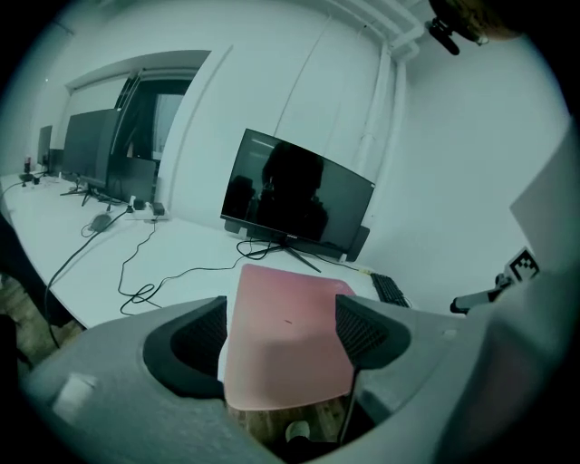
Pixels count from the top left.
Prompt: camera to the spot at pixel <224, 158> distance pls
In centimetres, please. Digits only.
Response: 64.0

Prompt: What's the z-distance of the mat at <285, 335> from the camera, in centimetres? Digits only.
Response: 25.2

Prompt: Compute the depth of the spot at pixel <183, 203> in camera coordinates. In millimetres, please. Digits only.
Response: 655

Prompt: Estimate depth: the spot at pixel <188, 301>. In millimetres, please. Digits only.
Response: 244

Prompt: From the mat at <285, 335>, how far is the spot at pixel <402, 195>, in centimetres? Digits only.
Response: 112.2

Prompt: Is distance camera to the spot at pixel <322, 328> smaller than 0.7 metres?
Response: yes

